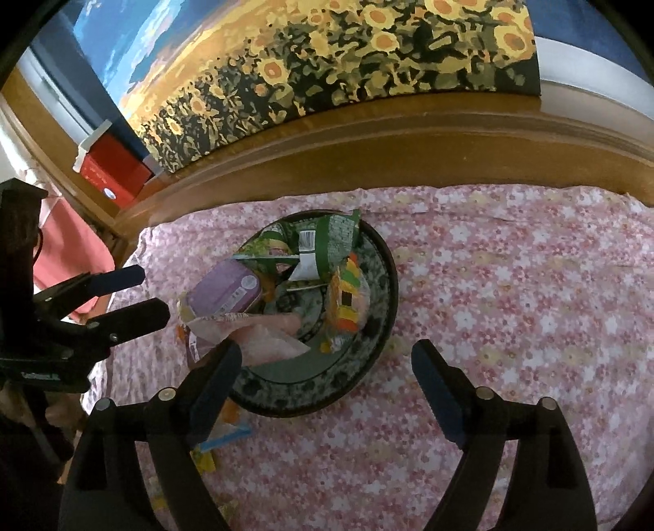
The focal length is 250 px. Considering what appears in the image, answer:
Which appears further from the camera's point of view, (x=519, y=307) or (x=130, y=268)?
(x=130, y=268)

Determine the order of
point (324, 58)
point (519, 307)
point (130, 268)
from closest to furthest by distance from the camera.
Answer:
point (519, 307) < point (324, 58) < point (130, 268)

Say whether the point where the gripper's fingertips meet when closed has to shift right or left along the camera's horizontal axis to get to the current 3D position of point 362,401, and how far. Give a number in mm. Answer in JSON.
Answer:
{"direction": "right", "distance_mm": 20}

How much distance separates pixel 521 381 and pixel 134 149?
779mm

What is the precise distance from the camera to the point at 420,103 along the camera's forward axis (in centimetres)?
14.6

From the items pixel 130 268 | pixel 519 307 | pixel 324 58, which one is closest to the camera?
pixel 519 307

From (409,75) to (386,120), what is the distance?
4.8 cm

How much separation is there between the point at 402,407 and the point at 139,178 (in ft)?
2.285

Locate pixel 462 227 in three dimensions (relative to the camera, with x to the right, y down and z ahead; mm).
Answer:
(95, -32, 157)

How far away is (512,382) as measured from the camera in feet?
0.350

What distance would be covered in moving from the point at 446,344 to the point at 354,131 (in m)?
0.162

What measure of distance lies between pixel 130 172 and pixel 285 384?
626 millimetres

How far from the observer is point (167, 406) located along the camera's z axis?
0.058 meters

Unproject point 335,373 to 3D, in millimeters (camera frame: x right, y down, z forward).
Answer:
(5, 66, 156)

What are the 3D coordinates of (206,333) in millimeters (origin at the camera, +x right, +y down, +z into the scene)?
(-64, 31, 118)

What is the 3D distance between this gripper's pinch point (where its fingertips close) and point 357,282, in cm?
4.0

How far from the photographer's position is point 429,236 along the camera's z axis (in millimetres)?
170

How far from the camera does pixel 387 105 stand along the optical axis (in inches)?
6.32

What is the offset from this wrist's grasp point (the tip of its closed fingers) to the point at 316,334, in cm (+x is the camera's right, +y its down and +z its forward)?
(-0.9, 0.8, 5.0)

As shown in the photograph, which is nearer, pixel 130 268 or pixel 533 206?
pixel 533 206

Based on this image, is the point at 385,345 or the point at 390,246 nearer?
the point at 385,345

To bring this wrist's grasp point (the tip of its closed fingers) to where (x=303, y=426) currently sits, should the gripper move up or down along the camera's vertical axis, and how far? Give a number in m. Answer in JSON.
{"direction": "down", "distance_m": 0.065}

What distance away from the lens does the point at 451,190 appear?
165 mm

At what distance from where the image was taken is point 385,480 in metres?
0.108

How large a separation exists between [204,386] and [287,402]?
3.80 inches

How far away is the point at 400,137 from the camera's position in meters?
0.153

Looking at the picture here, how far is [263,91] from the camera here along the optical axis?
0.613ft
